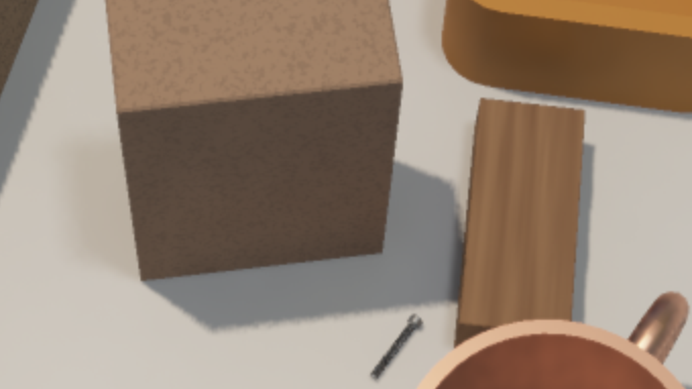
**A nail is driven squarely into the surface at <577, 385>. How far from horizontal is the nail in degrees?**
1 deg

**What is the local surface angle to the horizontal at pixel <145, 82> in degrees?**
0 deg

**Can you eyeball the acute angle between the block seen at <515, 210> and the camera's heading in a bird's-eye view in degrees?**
2 deg

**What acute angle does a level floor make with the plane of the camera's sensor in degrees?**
25 deg

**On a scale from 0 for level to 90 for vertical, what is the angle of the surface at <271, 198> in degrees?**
90 deg

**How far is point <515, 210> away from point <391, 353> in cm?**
6 centimetres

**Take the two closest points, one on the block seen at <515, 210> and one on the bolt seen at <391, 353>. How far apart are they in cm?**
1 centimetre

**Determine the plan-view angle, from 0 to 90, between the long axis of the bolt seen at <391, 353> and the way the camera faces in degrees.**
32 deg

